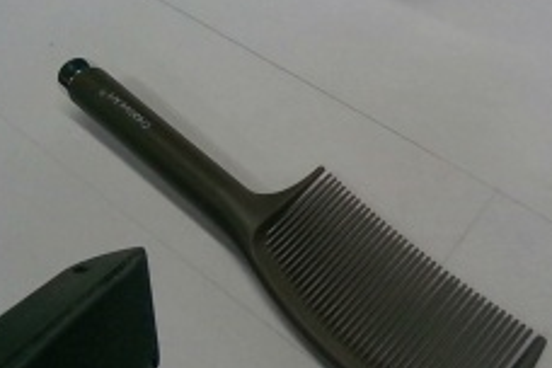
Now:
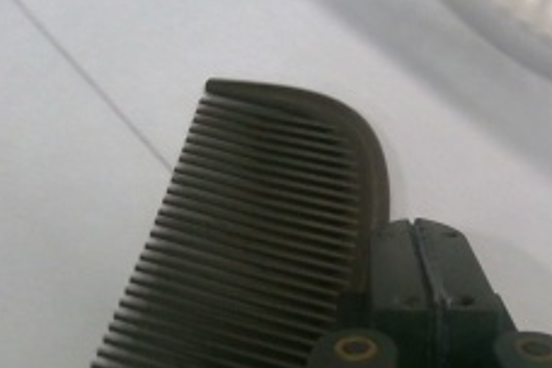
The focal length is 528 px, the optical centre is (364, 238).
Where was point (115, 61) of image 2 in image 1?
out of view
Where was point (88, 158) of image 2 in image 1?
[157, 24]
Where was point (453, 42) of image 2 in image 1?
out of view
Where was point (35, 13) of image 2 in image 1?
out of view
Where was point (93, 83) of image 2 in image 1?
out of view
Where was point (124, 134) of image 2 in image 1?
[173, 12]
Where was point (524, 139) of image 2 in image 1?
out of view
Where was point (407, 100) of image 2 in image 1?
out of view
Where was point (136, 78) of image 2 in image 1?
out of view
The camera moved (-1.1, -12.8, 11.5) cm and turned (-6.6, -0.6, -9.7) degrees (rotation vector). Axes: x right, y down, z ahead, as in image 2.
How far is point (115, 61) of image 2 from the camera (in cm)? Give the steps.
Same point in image 1: out of view, so can't triangulate
Depth ≈ 13.3 cm
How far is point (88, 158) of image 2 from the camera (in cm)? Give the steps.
Same point in image 1: (157, 24)
Lens distortion: small
With the camera's turn undone = (157, 24) rotated by (6.6, 0.6, 9.7) degrees = (198, -83)
Shift in y = -83 - 158 = -241 px
Pixels from centre = -83 - 238 = -321 px
Depth = (focal length · move down - pixels from centre · move ahead) / shift = (528 · (-12.8) - (-321) · 11.5) / (-241) = (-6758.4 - (-3691.5)) / (-241) = -3066.9 / (-241) = 12.7 cm
